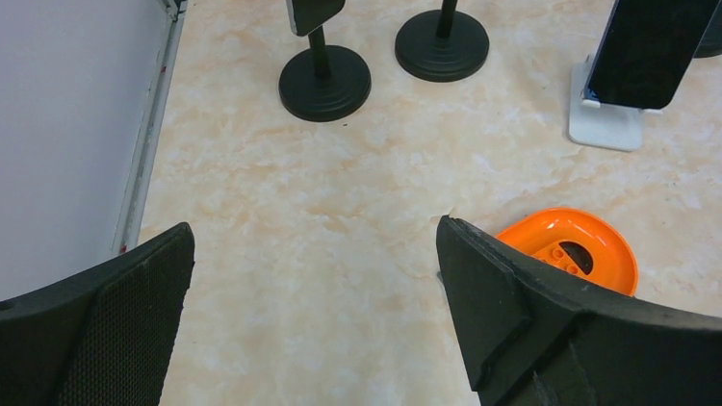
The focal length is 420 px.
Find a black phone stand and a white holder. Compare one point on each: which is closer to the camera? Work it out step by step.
Black phone stand: at (442, 40), depth: about 49.6 cm
White holder: at (604, 124), depth: about 42.4 cm
Compare the depths: 42.4 < 49.6
Closer: white holder
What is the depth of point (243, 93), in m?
0.525
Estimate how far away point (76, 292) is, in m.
0.081
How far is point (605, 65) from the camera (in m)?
0.379
